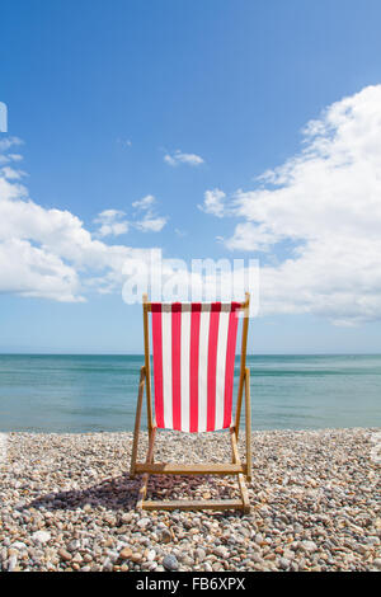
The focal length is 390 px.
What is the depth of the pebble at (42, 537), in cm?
243.2
